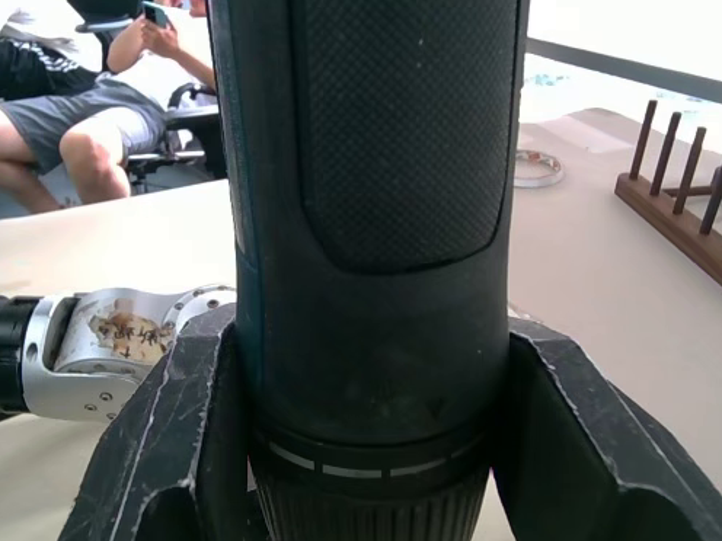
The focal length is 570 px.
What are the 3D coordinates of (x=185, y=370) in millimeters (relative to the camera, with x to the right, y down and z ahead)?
(-22, 12, 71)

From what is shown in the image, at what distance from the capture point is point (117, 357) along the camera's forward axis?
251mm

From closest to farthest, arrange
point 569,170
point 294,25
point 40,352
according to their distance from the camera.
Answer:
point 294,25
point 40,352
point 569,170

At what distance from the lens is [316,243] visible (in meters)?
0.064

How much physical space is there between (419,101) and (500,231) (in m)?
0.020

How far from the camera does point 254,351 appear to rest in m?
0.076

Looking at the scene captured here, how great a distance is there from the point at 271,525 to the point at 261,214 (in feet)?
0.177

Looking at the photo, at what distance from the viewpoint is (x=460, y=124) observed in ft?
0.204

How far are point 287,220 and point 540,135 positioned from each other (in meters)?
0.772

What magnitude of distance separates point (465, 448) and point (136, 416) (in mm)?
43

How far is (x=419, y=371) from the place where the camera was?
0.071 metres

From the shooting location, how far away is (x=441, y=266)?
67 millimetres

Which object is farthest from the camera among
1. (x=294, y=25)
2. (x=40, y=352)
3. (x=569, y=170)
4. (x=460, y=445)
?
(x=569, y=170)

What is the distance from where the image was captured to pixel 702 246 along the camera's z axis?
475 mm

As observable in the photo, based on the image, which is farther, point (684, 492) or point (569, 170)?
point (569, 170)

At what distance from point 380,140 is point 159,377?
0.129 ft

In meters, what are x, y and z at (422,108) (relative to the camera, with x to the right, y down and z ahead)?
(0.006, -0.017, 0.060)

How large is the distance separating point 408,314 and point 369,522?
1.24 inches

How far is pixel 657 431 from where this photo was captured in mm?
65

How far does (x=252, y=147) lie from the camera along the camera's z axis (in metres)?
0.063

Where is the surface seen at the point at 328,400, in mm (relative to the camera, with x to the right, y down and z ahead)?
(-4, 16, 72)

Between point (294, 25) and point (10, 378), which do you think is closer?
point (294, 25)
